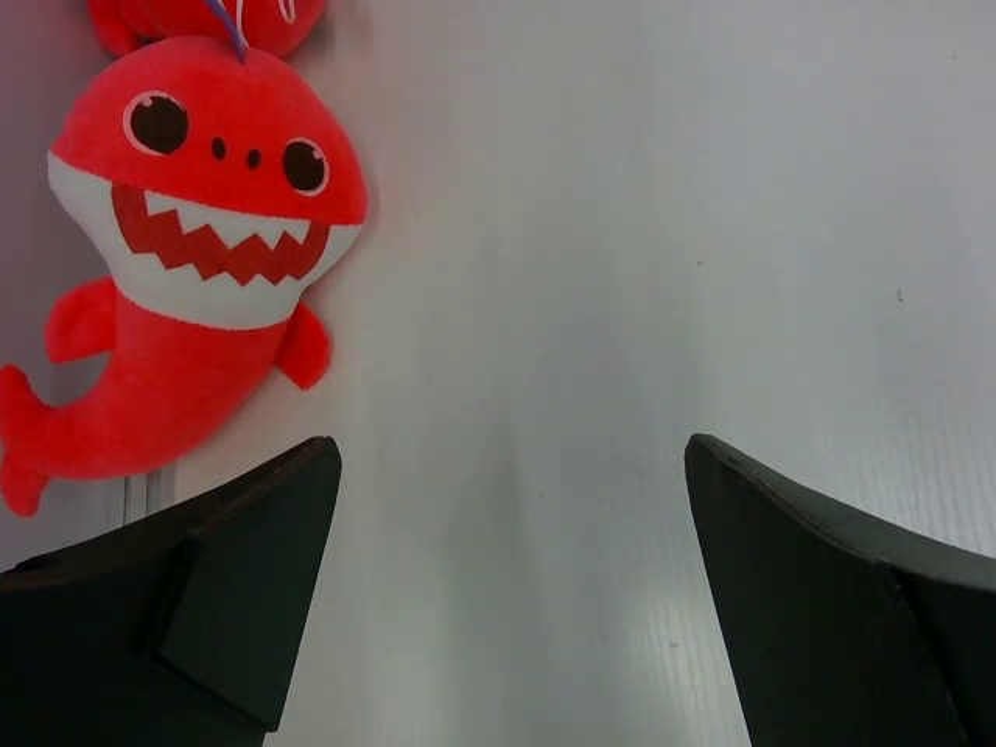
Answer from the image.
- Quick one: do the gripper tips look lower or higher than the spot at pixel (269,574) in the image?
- higher
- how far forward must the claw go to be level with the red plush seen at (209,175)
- 12.5 cm
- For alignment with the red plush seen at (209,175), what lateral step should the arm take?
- left by 11.6 cm
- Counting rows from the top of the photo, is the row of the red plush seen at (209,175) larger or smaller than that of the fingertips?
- smaller
